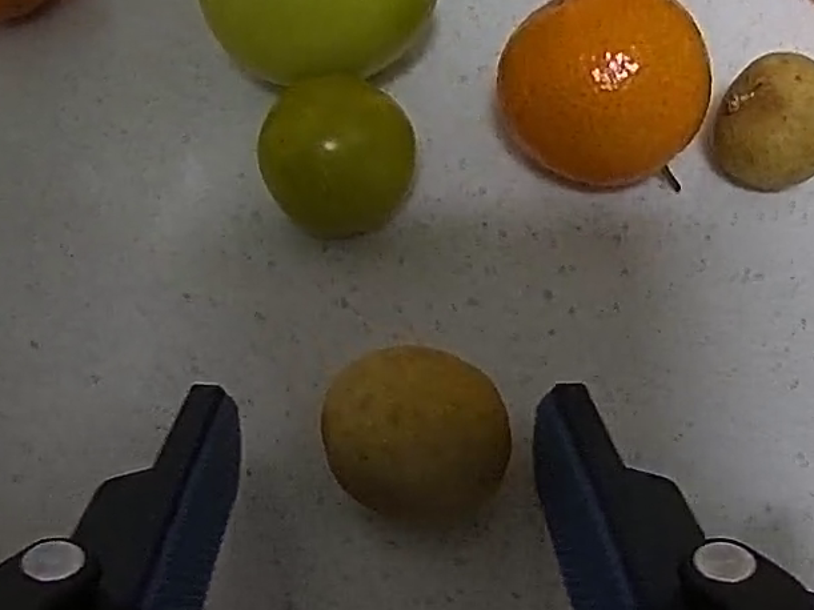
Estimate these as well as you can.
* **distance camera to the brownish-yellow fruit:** 0.110 metres
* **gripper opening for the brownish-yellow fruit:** 0.029 metres
